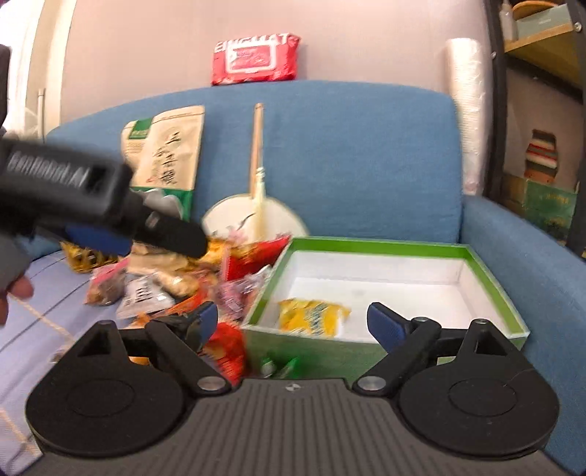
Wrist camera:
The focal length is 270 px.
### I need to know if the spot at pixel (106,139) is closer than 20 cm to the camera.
Nope.

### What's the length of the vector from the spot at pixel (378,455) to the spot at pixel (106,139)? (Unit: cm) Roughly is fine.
68 cm.

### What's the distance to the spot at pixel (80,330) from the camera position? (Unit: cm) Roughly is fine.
27 cm.

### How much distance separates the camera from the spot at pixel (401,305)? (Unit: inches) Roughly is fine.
14 in.

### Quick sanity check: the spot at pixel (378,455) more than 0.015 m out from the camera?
Yep.

